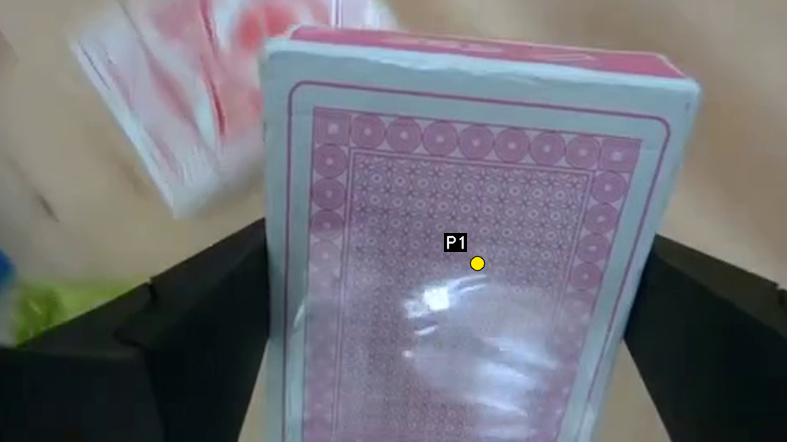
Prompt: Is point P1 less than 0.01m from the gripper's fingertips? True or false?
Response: False

